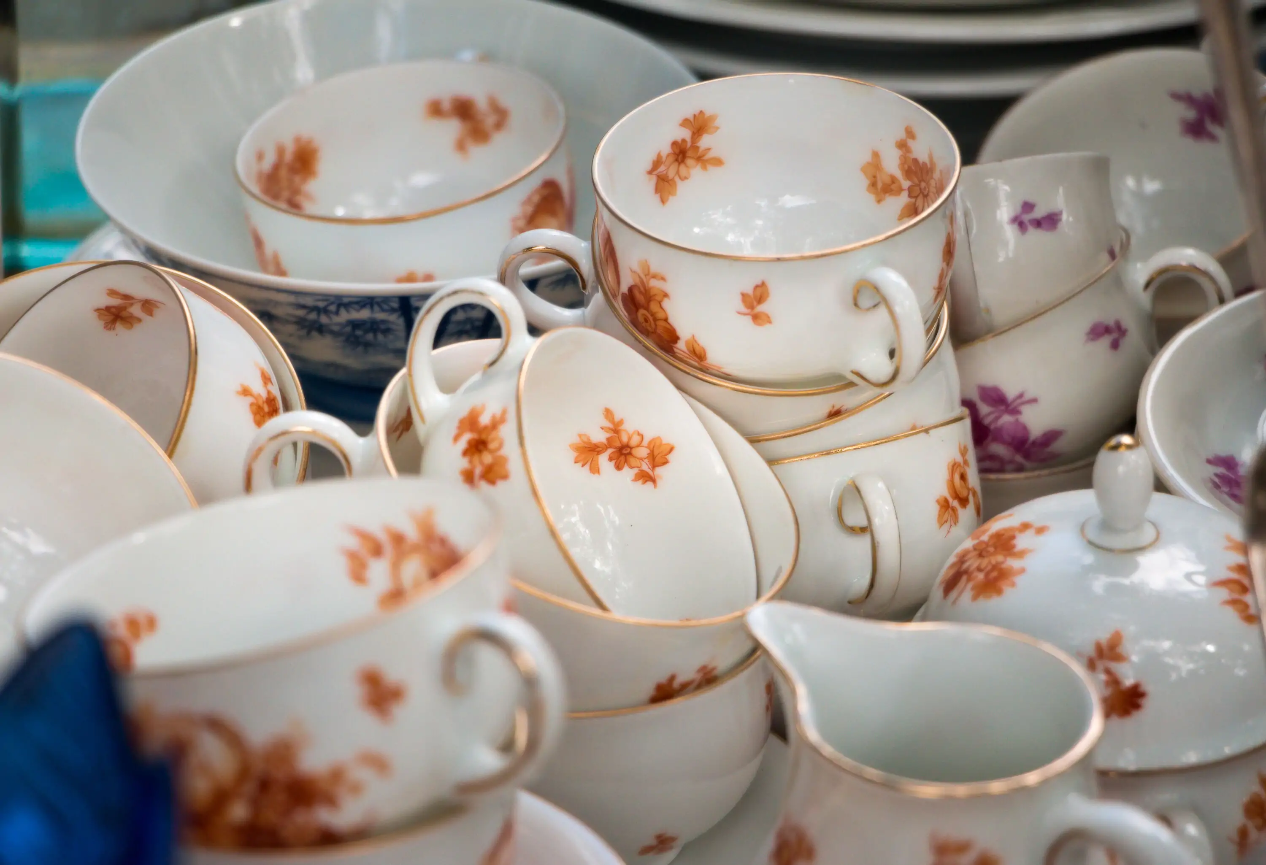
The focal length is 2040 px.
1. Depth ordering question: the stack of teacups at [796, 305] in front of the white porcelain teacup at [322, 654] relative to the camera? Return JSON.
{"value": false}
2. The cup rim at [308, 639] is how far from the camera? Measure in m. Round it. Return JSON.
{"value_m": 0.37}
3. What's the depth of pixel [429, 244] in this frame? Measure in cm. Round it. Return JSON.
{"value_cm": 65}
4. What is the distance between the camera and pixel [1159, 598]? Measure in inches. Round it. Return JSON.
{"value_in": 19}
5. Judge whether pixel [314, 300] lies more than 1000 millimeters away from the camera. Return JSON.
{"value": false}
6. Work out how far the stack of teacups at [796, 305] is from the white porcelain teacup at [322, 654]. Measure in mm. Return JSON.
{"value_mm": 180}
